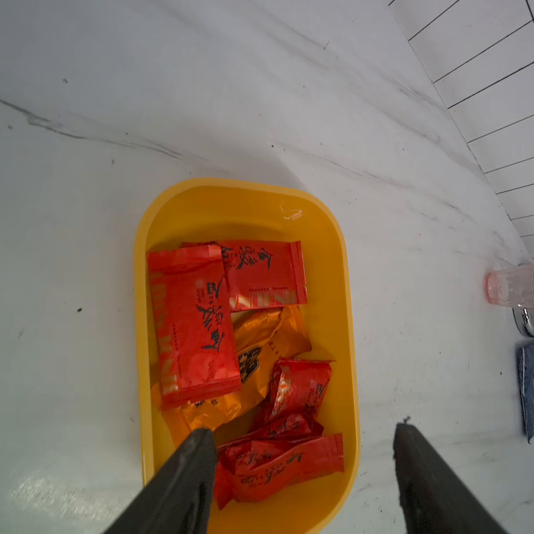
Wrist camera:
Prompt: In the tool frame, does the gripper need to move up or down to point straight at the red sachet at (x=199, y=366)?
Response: down

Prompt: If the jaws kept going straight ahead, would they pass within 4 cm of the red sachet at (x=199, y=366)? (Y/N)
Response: N

